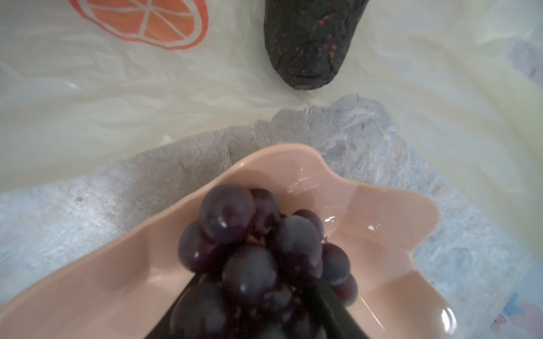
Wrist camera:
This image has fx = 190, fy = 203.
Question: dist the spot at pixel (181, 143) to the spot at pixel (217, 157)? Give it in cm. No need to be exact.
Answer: 2 centimeters.

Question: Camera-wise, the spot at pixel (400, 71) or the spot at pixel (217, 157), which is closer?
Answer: The spot at pixel (217, 157).

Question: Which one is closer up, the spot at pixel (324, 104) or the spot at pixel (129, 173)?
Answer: The spot at pixel (129, 173).

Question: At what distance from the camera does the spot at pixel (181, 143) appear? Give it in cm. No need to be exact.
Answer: 12 centimeters.

